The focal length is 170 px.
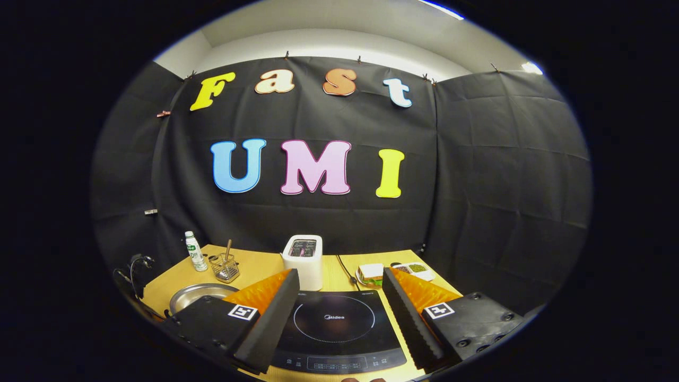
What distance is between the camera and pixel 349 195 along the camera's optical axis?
0.909m

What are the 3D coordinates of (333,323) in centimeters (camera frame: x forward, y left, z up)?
(30.2, 1.5, -35.8)

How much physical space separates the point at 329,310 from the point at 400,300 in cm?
38.9

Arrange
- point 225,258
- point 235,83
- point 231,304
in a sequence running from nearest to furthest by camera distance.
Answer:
point 231,304
point 225,258
point 235,83

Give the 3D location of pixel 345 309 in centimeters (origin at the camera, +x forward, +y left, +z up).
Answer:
(36.1, -1.4, -34.9)

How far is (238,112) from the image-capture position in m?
0.724

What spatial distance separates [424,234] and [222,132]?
1.467m

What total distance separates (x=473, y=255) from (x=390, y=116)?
1075 millimetres

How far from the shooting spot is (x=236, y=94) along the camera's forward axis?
691 millimetres

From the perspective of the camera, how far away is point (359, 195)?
918 mm

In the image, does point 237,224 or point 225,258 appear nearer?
point 225,258

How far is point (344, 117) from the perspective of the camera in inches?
33.30

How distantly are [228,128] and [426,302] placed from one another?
105.7 centimetres

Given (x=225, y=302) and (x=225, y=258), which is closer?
(x=225, y=302)

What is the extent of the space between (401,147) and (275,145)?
711 millimetres

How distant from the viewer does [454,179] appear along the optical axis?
0.882 meters

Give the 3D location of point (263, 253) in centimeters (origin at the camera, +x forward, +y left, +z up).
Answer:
(76.7, 39.5, -34.1)

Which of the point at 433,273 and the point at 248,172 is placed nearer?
the point at 433,273

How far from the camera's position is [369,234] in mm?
956

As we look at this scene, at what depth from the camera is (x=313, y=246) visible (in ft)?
1.900

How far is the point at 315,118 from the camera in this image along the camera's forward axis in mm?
818

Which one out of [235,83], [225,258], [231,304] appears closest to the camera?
[231,304]

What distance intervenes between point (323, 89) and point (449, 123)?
84.2cm
